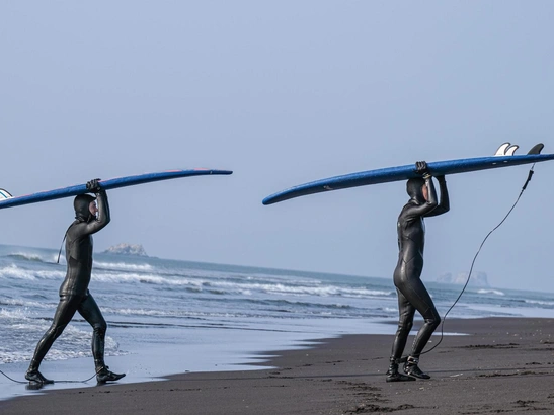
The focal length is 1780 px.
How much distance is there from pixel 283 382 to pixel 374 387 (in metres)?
1.85

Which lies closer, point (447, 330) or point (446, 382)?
point (446, 382)

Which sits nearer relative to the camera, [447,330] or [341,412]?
[341,412]

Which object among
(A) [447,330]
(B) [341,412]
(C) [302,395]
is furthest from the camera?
(A) [447,330]

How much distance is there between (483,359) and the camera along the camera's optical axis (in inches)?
869

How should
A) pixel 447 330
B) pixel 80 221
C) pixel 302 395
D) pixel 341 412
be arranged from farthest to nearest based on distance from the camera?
pixel 447 330, pixel 80 221, pixel 302 395, pixel 341 412

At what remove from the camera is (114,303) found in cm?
4774

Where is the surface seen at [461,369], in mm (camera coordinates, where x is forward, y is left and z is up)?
(19319, -1992, -1757)

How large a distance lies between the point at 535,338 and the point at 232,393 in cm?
1779

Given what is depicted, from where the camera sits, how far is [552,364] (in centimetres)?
1956

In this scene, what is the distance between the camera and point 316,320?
151 ft

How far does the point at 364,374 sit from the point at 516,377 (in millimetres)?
2989

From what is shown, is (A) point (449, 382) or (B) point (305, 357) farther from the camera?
(B) point (305, 357)

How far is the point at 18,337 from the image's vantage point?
26453mm

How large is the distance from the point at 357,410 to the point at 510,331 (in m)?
27.8

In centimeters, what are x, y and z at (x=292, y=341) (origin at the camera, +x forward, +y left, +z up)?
(3104, -26, -233)

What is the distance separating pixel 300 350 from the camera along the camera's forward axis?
27276mm

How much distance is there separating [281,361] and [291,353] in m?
2.68

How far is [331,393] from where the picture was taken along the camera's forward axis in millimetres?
15323

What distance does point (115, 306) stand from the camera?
4512cm

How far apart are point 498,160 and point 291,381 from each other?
9.96ft

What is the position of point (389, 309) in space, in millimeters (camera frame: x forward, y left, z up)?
(65644, -4131, -3741)

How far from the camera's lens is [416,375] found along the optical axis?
55.9 feet
